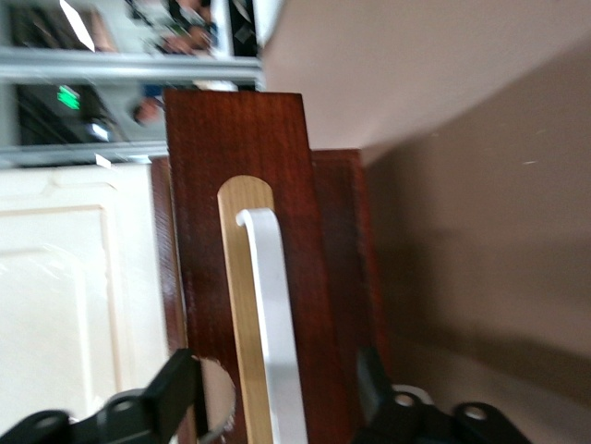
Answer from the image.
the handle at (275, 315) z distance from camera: 158 mm
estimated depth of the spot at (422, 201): 280 mm
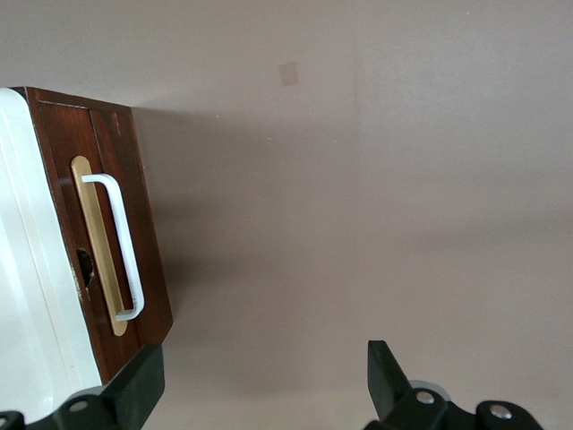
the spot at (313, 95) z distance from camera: 498 mm
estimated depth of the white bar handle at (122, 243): 383 mm
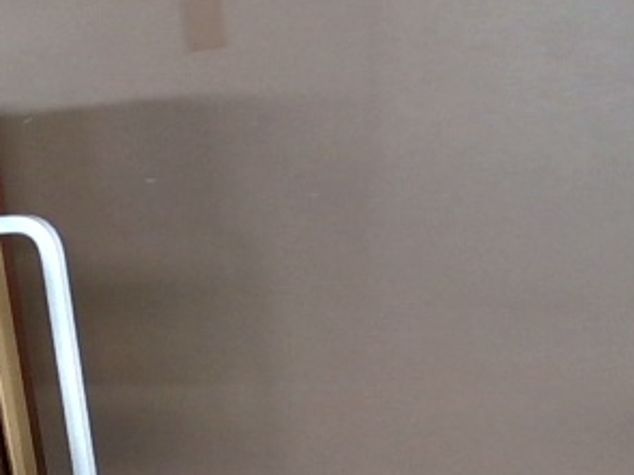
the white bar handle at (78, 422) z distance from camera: 346 mm
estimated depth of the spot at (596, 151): 493 mm
